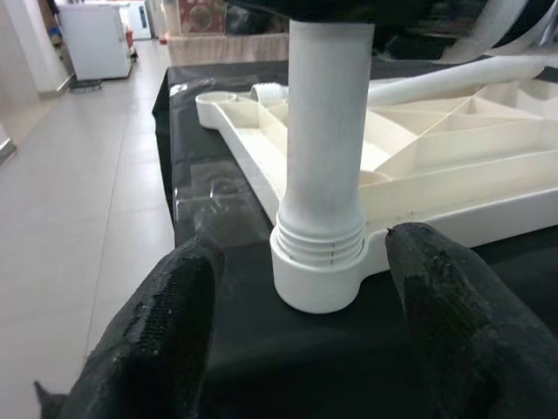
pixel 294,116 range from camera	15.2 cm
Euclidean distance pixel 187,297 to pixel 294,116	10.1 cm
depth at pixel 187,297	7.2 cm
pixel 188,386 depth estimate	7.0 cm
